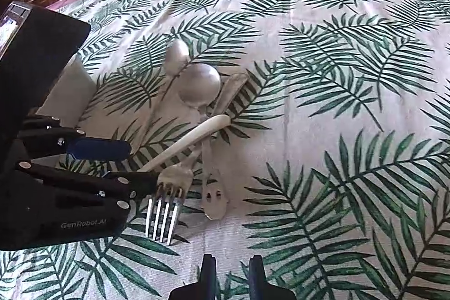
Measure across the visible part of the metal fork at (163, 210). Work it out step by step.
Physical size ≈ 6.1 cm
Endpoints: (153, 240), (181, 161)
Size in pixels = √((181 - 153)² + (240 - 161)²) = 84 px
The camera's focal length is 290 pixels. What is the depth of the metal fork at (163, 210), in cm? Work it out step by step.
Distance from the camera = focal length · physical size / size in pixels = 290 · 6.1 / 84 = 21.1 cm
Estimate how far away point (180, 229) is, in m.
0.202
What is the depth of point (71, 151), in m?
0.192
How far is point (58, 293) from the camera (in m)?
0.194
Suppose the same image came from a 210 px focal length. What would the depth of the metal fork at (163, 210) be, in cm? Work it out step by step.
Distance from the camera = focal length · physical size / size in pixels = 210 · 6.1 / 84 = 15.2 cm
